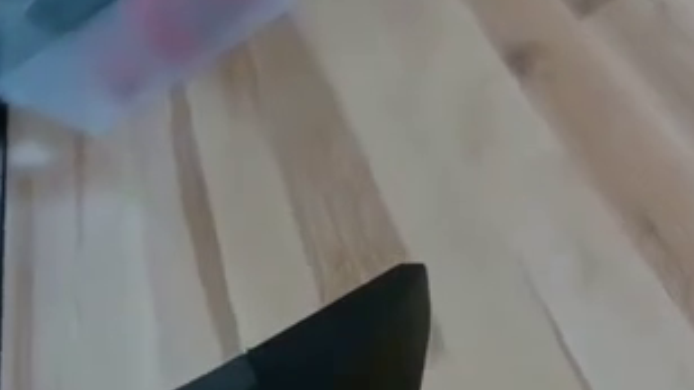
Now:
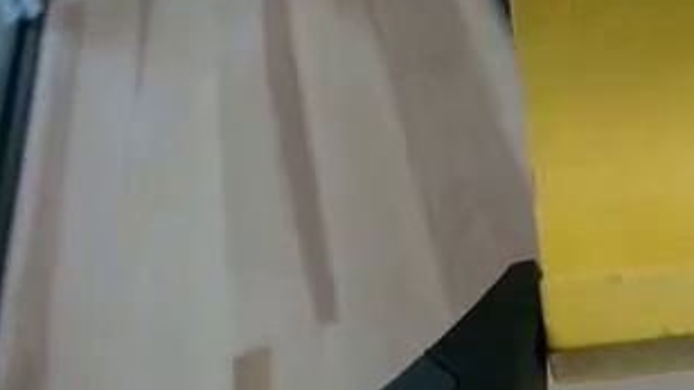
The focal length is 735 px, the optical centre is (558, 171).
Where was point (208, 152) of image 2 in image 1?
[140, 280]
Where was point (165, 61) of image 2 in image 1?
[100, 205]
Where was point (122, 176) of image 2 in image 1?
[76, 322]
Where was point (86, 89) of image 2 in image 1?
[42, 248]
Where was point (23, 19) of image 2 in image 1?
out of view
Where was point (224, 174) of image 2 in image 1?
[154, 298]
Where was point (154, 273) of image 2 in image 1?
out of view
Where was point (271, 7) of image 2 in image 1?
[179, 128]
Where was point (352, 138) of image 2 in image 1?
[253, 234]
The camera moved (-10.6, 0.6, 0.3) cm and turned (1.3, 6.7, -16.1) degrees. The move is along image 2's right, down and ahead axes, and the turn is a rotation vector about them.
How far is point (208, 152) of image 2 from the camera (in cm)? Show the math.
In image 1: (140, 280)
Lens distortion: small
Corrected for the turn = (140, 280) rotated by (-1.3, -6.7, 16.1) degrees = (0, 163)
Parallax in x = 0 - 208 = -208 px
Pixels from centre = 0 - 558 = -558 px
Depth = (focal length * move right - pixels from centre * move ahead) / parallax = (735 * (-10.6) - (-558) * 0.3) / (-208) = (-7791 - (-167.4)) / (-208) = -7623.6 / (-208) = 36.7 cm
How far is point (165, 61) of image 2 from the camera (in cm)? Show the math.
In image 1: (100, 205)
Lens distortion: small
Corrected for the turn = (100, 205) rotated by (-1.3, -6.7, 16.1) degrees = (-21, 73)
Parallax in x = -21 - 165 = -186 px
Pixels from centre = -21 - 558 = -579 px
Depth = (focal length * move right - pixels from centre * move ahead) / parallax = (735 * (-10.6) - (-579) * 0.3) / (-186) = (-7791 - (-173.7)) / (-186) = -7617.3 / (-186) = 41.0 cm
